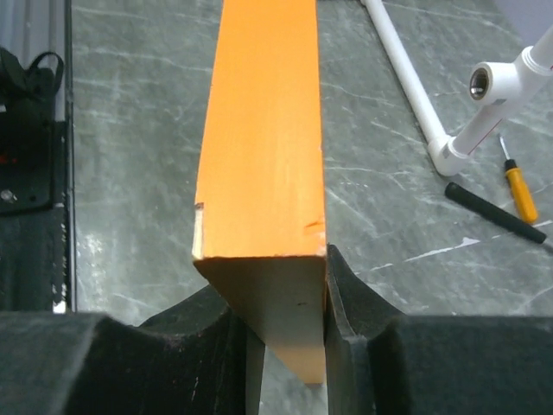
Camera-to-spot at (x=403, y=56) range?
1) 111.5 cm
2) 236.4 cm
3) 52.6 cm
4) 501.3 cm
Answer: 3) 52.6 cm
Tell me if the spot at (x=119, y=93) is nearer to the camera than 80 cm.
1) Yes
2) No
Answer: 1) Yes
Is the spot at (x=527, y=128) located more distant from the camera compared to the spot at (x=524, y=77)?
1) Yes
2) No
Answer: 1) Yes
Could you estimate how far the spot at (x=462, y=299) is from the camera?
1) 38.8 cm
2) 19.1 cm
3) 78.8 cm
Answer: 1) 38.8 cm
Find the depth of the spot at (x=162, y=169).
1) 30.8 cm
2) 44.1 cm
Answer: 2) 44.1 cm
